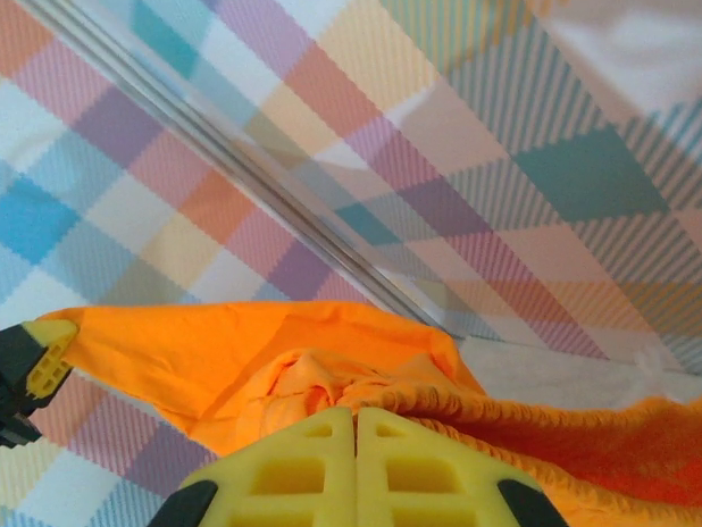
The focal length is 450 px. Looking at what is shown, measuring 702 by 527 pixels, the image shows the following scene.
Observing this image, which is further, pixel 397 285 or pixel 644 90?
pixel 397 285

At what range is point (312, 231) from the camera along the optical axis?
2.446 feet

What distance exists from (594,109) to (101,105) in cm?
62.5

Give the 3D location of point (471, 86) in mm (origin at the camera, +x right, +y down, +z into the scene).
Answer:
(91, -132, 333)

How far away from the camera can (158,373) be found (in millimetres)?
376

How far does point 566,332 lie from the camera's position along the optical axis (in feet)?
1.877

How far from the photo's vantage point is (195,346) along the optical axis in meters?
0.378

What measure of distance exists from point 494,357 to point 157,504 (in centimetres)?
55.4

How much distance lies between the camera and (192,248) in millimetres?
674

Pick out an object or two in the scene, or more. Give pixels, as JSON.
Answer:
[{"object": "gathered waistband", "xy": [535, 427]}]

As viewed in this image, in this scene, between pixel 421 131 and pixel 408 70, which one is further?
pixel 421 131

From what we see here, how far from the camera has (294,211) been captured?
729 millimetres

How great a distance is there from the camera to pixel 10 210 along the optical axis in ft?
1.884

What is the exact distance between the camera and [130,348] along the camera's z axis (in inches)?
15.06

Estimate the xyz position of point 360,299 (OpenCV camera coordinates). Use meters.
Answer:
(0.017, 0.065, 0.806)

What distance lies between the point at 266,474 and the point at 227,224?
0.663 metres

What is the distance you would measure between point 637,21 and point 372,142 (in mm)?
267

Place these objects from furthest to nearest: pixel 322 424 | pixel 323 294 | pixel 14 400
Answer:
pixel 323 294 > pixel 14 400 > pixel 322 424
